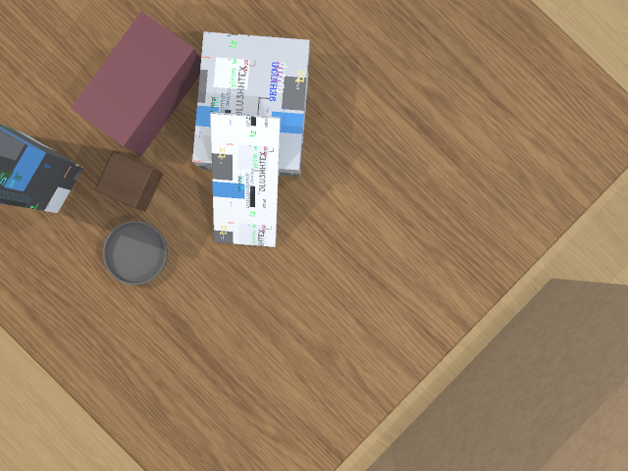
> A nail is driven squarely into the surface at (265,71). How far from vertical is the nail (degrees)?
approx. 0°
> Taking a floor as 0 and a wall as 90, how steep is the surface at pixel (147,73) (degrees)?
approx. 0°
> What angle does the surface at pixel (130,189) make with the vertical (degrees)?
approx. 90°
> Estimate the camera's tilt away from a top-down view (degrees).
approx. 2°
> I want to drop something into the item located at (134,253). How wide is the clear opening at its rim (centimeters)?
approx. 5 centimetres
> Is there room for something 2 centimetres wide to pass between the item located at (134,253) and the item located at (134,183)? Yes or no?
no
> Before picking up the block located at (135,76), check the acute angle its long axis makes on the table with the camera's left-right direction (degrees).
approx. 55°
